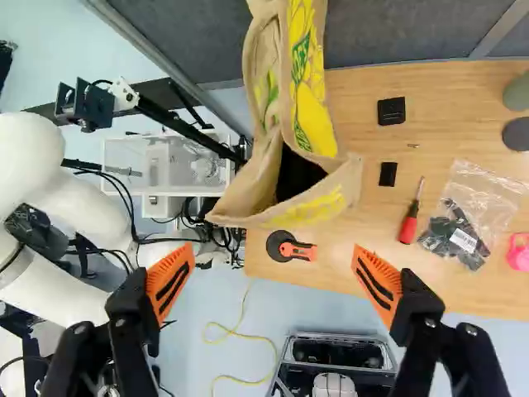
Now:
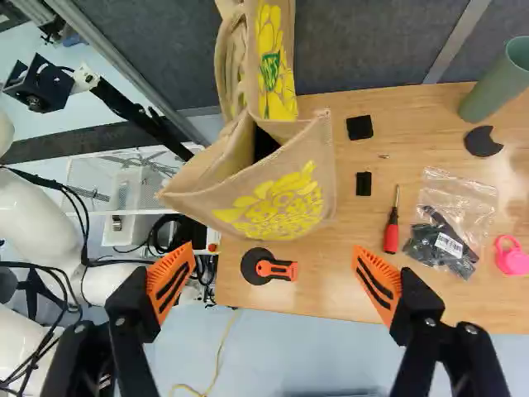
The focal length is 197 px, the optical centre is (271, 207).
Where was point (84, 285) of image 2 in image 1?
[138, 257]
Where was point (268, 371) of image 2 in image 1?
[285, 318]
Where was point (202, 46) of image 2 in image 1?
[224, 21]
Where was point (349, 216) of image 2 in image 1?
[369, 206]
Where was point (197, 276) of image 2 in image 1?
[225, 244]
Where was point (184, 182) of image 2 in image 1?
[227, 205]
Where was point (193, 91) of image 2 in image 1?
[213, 66]
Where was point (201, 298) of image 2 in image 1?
[229, 262]
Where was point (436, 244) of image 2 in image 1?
[451, 239]
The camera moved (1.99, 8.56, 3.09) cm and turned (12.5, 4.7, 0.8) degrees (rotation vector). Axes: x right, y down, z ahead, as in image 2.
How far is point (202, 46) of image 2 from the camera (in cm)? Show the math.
Match in image 1: (224, 21)
Lens distortion: too large to triangulate
Estimated depth ~ 50.8 cm
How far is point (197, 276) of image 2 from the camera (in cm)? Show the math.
Match in image 1: (225, 244)
Lens distortion: small
Corrected for the turn = (225, 244) rotated by (-12.5, -4.7, -0.8) degrees = (205, 294)
Disparity in y = 294 - 276 = 18 px
Pixels from centre = 294 - 207 = 87 px
Depth = (focal length * move down - pixels from centre * move ahead) / disparity = (197 * 8.56 - 87 * 3.09) / 18 = (1686.32 - 268.83) / 18 = 1417.49 / 18 = 78.7 cm
